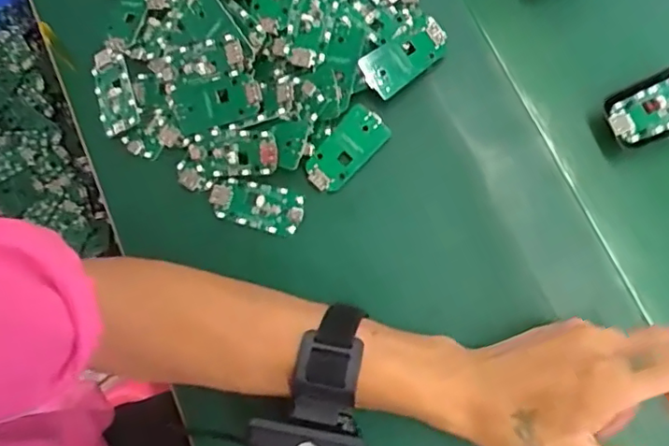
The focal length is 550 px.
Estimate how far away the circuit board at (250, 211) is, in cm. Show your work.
Endpoints: (208, 195), (304, 217)
True span ≈ 6.7 cm
Span in the image = sqrt((304 - 208)^2 + (217 - 195)^2) = 98 px
Depth = focal length * true span / span in the image = 550 * 6.7 / 98 = 37.6 cm
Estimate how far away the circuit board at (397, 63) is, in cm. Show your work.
Endpoints: (366, 85), (445, 32)
True span ≈ 6.6 cm
Span in the image = sqrt((445 - 366)^2 + (85 - 32)^2) = 95 px
Depth = focal length * true span / span in the image = 550 * 6.6 / 95 = 38.2 cm
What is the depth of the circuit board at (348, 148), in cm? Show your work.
Endpoints: (378, 114), (311, 185)
True span ≈ 6.7 cm
Span in the image = sqrt((378 - 311)^2 + (185 - 114)^2) = 98 px
Depth = focal length * true span / span in the image = 550 * 6.7 / 98 = 37.6 cm
